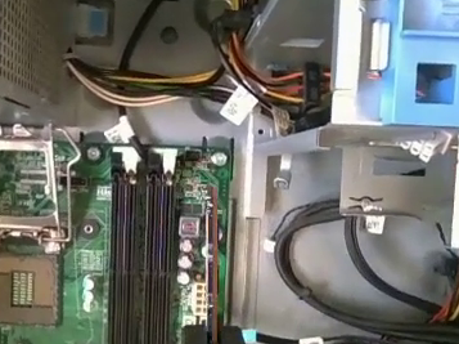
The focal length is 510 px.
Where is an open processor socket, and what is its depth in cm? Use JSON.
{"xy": [23, 281], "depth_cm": 29.4}
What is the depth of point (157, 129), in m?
0.298
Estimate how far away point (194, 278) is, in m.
0.286
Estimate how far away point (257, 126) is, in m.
0.293
